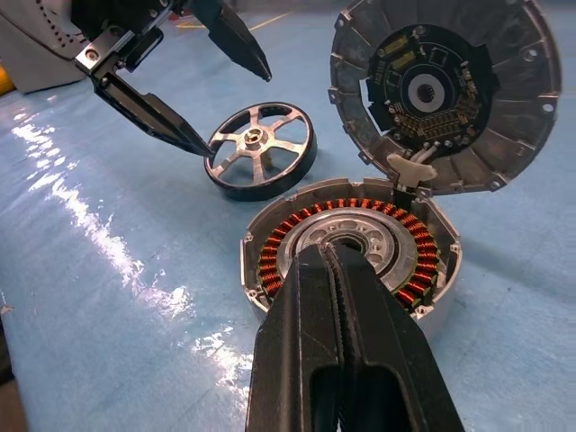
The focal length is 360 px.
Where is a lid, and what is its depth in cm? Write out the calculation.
Pixel: (446, 85)
Opposite edges: (329, 97), (558, 97)
Apparent span = 558 − 329 = 229 px
Real span ≈ 9.4 cm
Depth = focal length × real span ÷ apparent span = 360 × 9.4 ÷ 229 = 14.8 cm
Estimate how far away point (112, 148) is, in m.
0.377
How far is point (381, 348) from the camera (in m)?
0.061
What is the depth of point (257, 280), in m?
0.164
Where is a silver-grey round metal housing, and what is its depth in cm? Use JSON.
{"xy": [513, 27], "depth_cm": 10.9}
